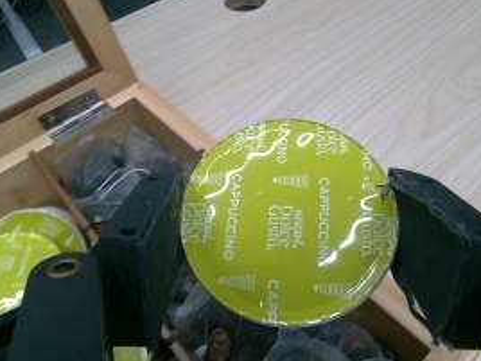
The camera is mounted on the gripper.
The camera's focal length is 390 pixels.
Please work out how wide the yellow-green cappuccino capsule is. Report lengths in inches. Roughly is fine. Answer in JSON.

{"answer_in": 2}

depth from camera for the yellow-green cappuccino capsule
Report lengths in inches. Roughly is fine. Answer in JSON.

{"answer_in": 3}

